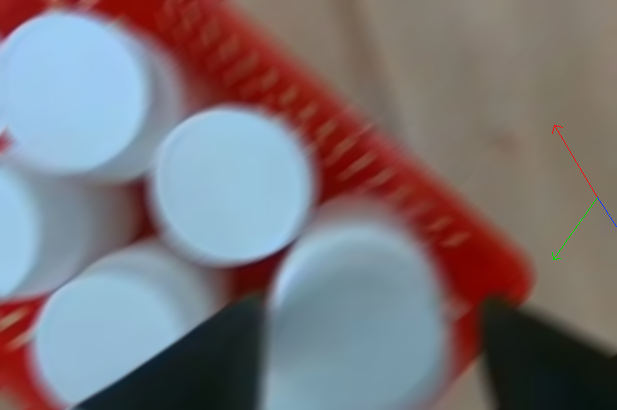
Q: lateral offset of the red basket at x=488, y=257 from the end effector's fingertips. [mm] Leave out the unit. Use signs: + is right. 34
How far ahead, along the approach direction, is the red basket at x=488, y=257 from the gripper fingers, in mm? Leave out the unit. 37
